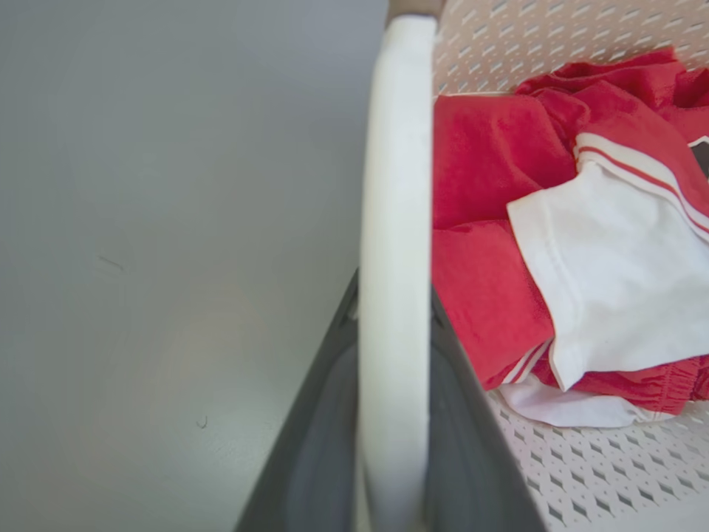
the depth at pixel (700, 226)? 15.3 cm.
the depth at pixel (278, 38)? 27.2 cm.
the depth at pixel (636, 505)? 15.2 cm.
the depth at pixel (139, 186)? 26.2 cm.
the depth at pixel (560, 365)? 16.7 cm.
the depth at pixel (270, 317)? 28.2 cm.
